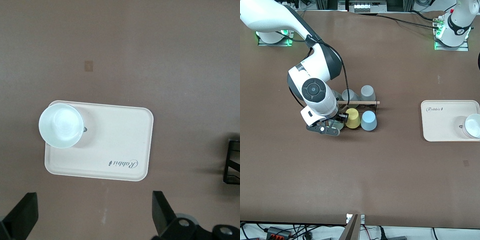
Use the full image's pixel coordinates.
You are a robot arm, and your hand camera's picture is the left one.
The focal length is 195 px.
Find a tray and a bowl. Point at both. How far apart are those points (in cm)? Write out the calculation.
Tray: at (106, 145), depth ≈ 57.1 cm
Bowl: at (61, 125), depth ≈ 54.9 cm
Difference across the image ≈ 14.0 cm
Depth difference = 57.1 - 54.9 = 2.2 cm
Distance = √(difference across the image² + depth difference²) = √(14.0² + 2.2²) = 14.2 cm
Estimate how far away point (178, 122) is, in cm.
56.4
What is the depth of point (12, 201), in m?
0.596
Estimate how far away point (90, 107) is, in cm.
56.0
